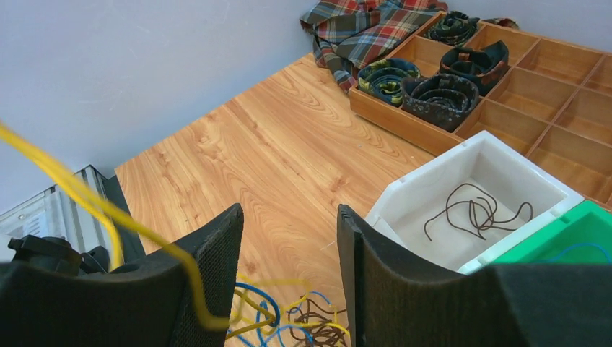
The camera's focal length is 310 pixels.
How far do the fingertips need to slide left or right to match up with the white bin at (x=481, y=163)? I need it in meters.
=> Right: 0.227 meters.
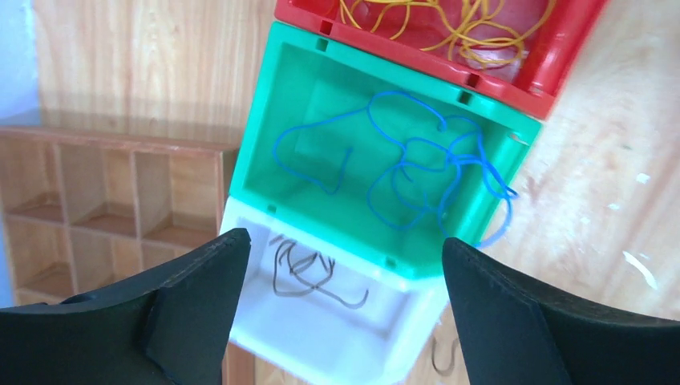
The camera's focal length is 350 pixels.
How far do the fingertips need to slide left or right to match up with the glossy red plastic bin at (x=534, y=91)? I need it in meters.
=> Right: 0.114 meters.
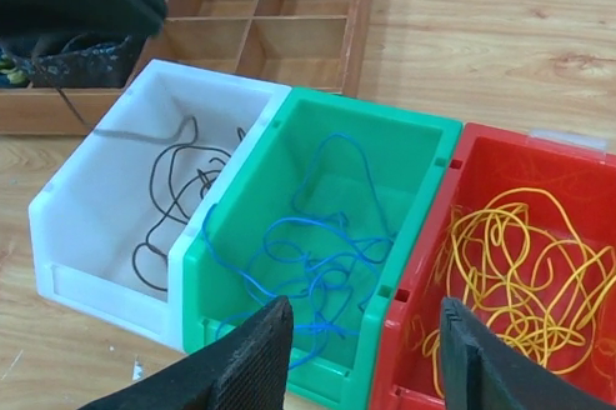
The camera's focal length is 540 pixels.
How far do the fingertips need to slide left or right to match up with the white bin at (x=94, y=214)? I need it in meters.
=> Left: 0.200 meters.
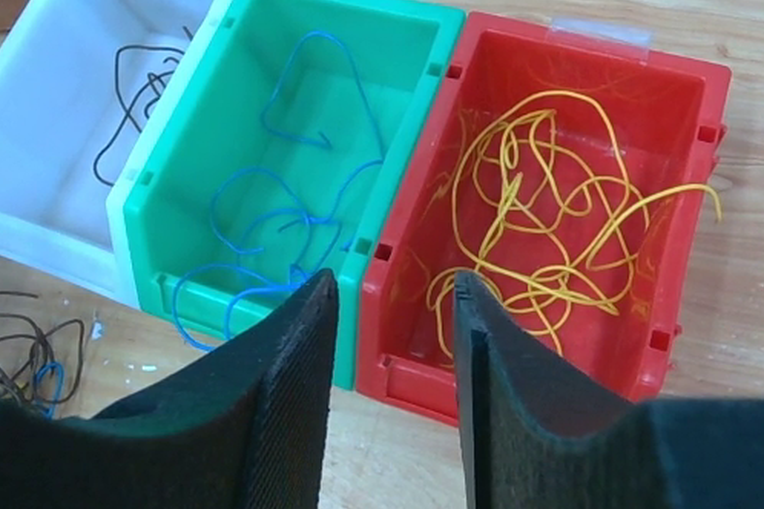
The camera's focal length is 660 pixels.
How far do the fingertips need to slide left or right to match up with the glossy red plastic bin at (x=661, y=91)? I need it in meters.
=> Right: 0.113 meters.
